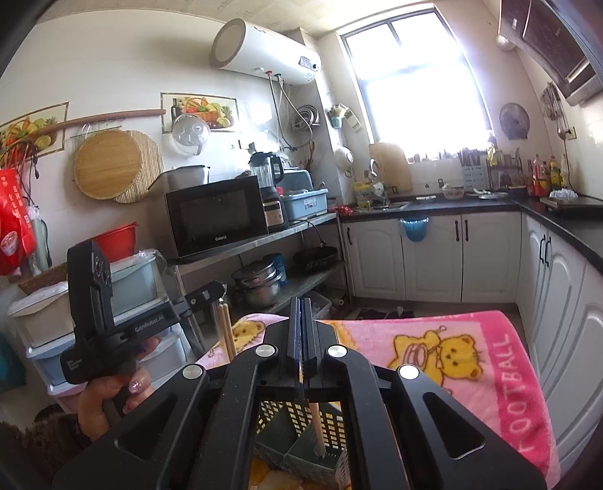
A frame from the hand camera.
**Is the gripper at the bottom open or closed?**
Closed, or nearly so

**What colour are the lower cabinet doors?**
White

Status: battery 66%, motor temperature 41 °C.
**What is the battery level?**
The battery level is 66%.

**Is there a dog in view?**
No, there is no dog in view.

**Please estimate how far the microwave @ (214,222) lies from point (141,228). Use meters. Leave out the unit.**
0.46

